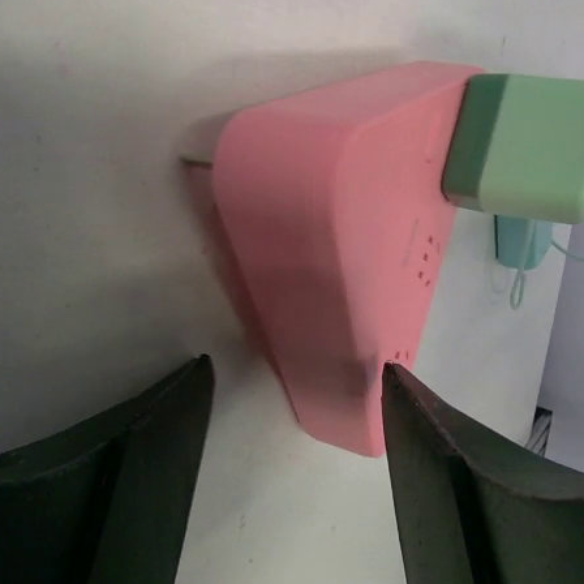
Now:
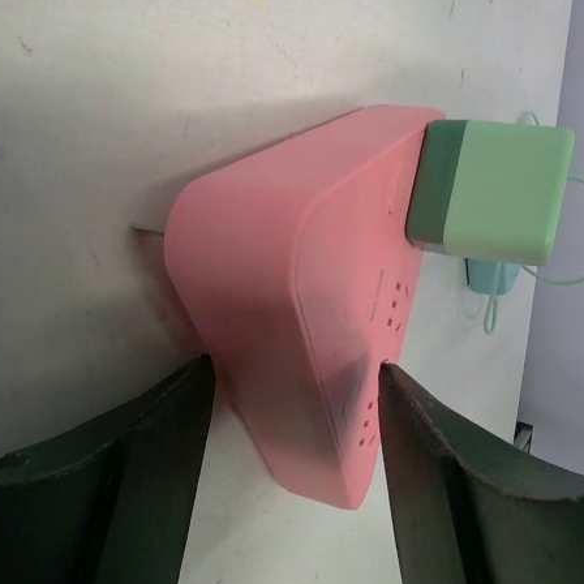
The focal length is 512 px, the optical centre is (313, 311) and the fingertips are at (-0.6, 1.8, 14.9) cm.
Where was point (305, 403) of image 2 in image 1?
[336, 340]
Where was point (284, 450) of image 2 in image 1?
[312, 393]
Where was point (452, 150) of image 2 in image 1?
[493, 102]
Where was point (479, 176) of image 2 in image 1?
[518, 129]
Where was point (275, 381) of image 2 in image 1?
[309, 316]
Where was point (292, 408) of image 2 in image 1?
[323, 347]
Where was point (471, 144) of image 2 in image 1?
[512, 96]
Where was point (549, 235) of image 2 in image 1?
out of view
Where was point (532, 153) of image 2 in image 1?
[573, 105]
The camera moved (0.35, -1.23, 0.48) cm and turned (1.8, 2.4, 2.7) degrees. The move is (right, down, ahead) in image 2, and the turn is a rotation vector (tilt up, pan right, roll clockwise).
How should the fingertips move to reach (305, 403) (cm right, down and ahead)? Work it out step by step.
In image 1: (336, 340)
Lens distortion: small
Without the rotation = (336, 340) rotated by (-1.8, -2.4, -2.7) degrees = (316, 356)
Shift in y = 356 - 403 = -47 px
Pixels from centre = 356 - 311 = 45 px
Depth = (focal length × move down - pixels from centre × move ahead) / shift = (512 × (-1.23) - 45 × 0.48) / (-47) = (-629.76 - 21.6) / (-47) = -651.36 / (-47) = 13.9 cm
Right of the camera = (x - centre x) × depth / focal length = (305 - 313) × 13.9 / 512 = -0.2 cm
Down from the camera = (y - centre y) × depth / focal length = (403 - 311) × 13.9 / 512 = 2.5 cm
From the fingertips = (right, down, depth) - fingertips = (-0.2, 2.5, 13.9) - (-0.6, 1.8, 14.9) = (0.4, 0.7, -1.0) cm
Between the fingers? yes
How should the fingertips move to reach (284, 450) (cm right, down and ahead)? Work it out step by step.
In image 1: (312, 393)
Lens distortion: small
Without the rotation = (312, 393) rotated by (-1.8, -2.4, -2.7) degrees = (295, 410)
Shift in y = 410 - 450 = -40 px
Pixels from centre = 410 - 311 = 99 px
Depth = (focal length × move down - pixels from centre × move ahead) / shift = (512 × (-1.23) - 99 × 0.48) / (-40) = (-629.76 - 47.52) / (-40) = -677.28 / (-40) = 16.9 cm
Right of the camera = (x - centre x) × depth / focal length = (284 - 313) × 16.9 / 512 = -1.0 cm
Down from the camera = (y - centre y) × depth / focal length = (450 - 311) × 16.9 / 512 = 4.6 cm
From the fingertips = (right, down, depth) - fingertips = (-1.0, 4.6, 16.9) - (-0.6, 1.8, 14.9) = (-0.4, 2.8, 2.0) cm
Between the fingers? no
